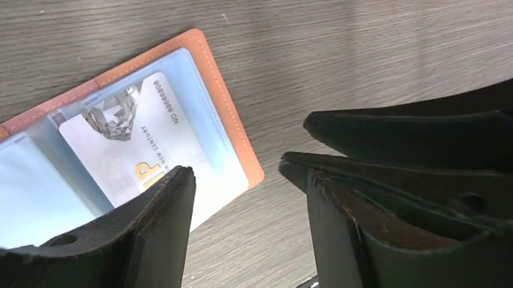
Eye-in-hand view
### If the end effector travels 60 mm straight along where it's pointed, does it stop short of the white credit card? True or false?
False

### Exercise: find the lateral displacement from the fingertips to the white credit card. [millimetres]
60 mm left

### Looking at the image, how far left or right of the fingertips is the card holder @ (x=47, y=194) in millimetres?
94 mm left

